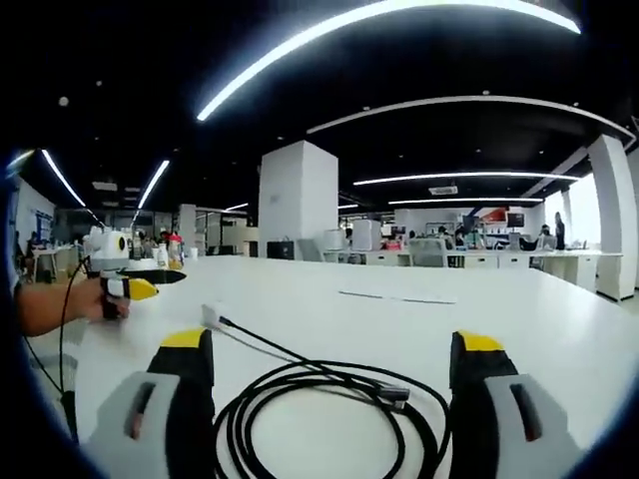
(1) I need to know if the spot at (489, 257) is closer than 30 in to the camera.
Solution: No.
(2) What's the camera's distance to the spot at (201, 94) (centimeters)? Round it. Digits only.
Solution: 178
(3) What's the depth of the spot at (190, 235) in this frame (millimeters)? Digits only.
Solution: 5644
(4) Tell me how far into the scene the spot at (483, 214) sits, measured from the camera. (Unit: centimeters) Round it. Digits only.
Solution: 487
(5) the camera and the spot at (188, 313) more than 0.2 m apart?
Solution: Yes.
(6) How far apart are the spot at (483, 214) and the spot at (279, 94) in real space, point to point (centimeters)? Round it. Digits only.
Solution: 582
